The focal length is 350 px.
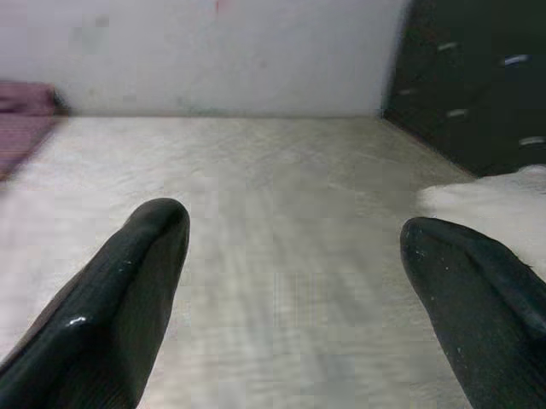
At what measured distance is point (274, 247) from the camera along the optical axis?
700mm

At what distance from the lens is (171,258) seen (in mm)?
89

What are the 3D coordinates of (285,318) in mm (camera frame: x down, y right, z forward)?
(184, 17, 554)

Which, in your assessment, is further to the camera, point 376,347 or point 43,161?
point 43,161

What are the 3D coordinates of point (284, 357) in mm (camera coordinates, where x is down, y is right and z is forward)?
(221, 14, 495)

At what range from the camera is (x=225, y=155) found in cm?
103.8

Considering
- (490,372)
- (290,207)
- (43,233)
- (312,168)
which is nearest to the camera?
(490,372)

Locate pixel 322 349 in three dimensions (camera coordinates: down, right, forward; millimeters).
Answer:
(216, 70, 510)

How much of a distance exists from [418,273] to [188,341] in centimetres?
47.6

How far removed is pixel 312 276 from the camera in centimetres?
63.9

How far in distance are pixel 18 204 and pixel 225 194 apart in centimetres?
44.9

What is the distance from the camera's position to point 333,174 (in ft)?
3.265

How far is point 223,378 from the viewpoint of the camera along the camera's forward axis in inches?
18.12

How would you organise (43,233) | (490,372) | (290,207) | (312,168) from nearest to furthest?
(490,372), (43,233), (290,207), (312,168)

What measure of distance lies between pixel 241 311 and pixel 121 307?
1.708ft

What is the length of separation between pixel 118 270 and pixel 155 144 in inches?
42.10

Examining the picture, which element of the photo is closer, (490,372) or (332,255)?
(490,372)

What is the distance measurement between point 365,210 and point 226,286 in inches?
16.43

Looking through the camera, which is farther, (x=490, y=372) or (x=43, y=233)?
(x=43, y=233)

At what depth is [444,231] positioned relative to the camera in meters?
0.085

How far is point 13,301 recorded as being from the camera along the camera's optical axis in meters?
0.541

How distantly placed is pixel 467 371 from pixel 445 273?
21 millimetres

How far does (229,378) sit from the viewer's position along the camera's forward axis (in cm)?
46.1
